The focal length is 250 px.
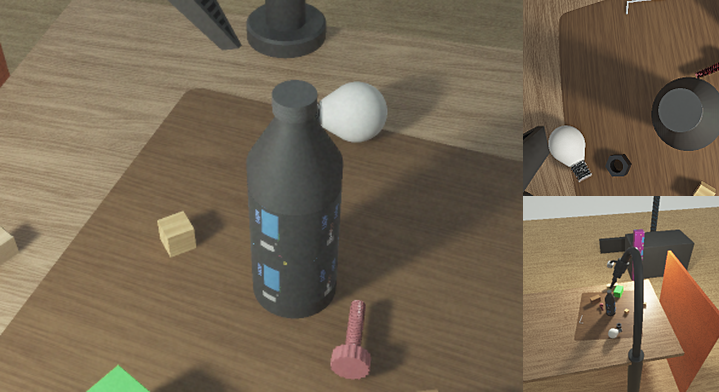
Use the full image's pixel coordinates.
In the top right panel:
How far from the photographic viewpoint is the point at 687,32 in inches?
14.44

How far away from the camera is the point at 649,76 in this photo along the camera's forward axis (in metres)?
0.380

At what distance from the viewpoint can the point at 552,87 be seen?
44.0 centimetres

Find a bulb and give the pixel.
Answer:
(569, 150)

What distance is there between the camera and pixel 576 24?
17.27 inches

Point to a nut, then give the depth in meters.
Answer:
[613, 168], 0.378 meters

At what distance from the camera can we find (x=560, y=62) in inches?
17.33

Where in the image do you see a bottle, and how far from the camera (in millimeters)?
(688,114), 163 millimeters

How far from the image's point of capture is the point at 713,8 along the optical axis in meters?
0.356

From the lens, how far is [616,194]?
14.94 inches

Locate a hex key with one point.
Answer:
(642,0)

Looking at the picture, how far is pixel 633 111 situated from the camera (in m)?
0.384

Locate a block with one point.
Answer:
(703,194)
